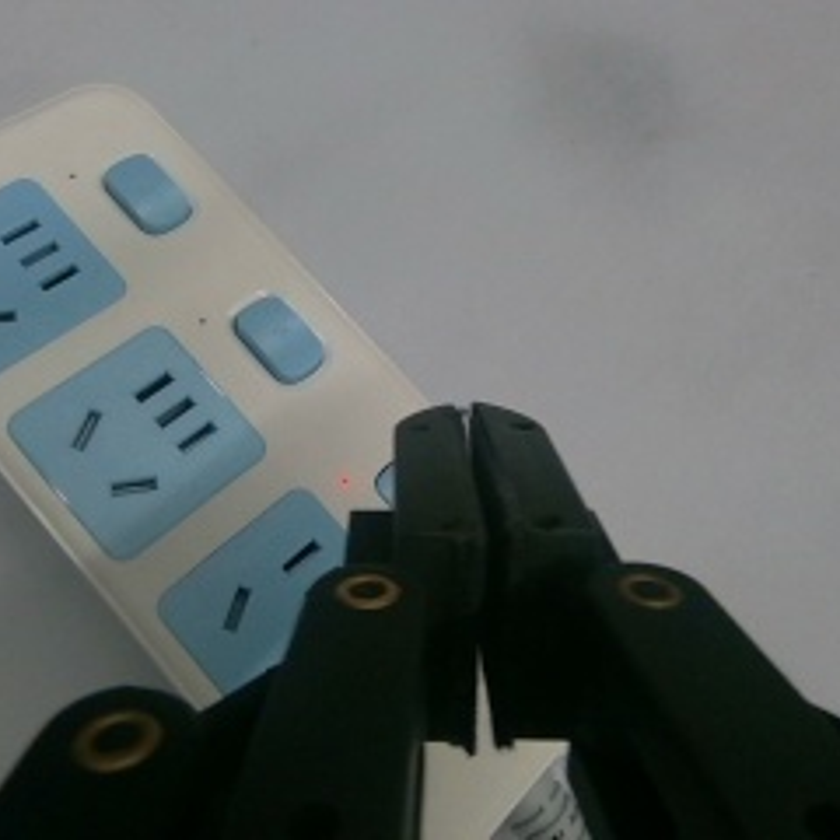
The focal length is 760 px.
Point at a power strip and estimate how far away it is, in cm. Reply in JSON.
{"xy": [124, 435], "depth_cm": 13.8}
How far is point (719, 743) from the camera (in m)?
0.05
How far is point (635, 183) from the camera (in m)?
0.23
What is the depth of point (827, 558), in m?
0.20
